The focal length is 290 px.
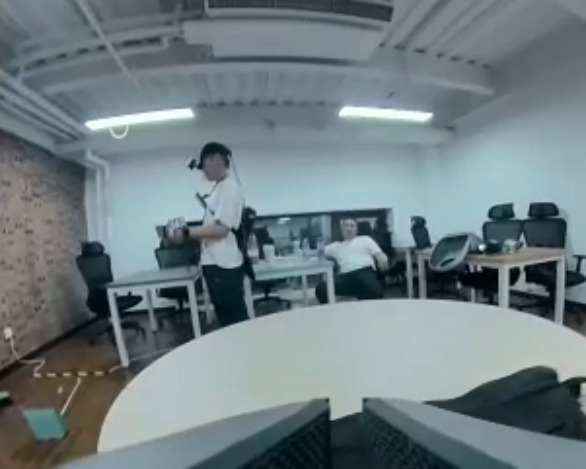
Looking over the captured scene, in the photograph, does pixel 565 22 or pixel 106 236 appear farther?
pixel 106 236

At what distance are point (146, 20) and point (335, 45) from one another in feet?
5.077

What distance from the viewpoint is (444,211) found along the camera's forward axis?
430.4 cm

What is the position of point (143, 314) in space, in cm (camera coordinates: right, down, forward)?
(-216.3, 109.8, 398.7)

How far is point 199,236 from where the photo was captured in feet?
5.858

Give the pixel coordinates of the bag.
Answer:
[532, 401]

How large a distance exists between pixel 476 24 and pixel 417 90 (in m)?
1.499

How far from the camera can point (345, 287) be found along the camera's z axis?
2810 mm

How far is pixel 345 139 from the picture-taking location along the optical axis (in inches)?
161.08

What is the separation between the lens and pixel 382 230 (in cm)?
463.2

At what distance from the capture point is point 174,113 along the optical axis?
2.910 meters

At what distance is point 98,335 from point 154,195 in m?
2.063

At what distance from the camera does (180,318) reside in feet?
12.608

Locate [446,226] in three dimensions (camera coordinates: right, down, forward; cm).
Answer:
(243.9, -15.3, 426.7)

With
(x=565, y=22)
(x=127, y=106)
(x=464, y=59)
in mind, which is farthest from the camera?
(x=127, y=106)

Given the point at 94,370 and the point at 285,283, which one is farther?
the point at 285,283

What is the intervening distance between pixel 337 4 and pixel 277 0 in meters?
0.432

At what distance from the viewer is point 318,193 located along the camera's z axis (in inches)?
179.13
